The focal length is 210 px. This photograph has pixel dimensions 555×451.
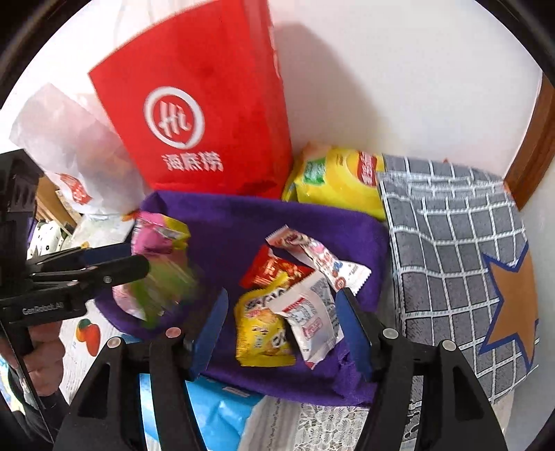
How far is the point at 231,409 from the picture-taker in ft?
0.39

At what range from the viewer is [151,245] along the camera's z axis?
0.681 ft

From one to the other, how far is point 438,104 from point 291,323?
34.7 centimetres

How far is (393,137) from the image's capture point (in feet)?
0.90

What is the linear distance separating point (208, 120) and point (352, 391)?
287 millimetres

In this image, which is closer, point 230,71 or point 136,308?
point 230,71

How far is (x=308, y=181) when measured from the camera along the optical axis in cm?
26.3

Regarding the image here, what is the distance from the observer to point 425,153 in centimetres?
27.9

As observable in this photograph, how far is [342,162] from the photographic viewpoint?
0.889ft

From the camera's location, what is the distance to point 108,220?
33.3cm

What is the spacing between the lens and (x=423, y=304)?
0.502 feet

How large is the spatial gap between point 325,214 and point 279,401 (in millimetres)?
212

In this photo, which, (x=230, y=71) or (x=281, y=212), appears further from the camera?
(x=281, y=212)

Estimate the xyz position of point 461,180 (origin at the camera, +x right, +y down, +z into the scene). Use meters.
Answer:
(0.255, -0.079, 0.215)

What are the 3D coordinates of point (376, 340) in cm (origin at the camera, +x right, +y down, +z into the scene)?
(3.7, 4.0, 6.9)

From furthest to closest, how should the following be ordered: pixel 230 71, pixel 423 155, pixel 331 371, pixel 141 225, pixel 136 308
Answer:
1. pixel 423 155
2. pixel 141 225
3. pixel 136 308
4. pixel 331 371
5. pixel 230 71

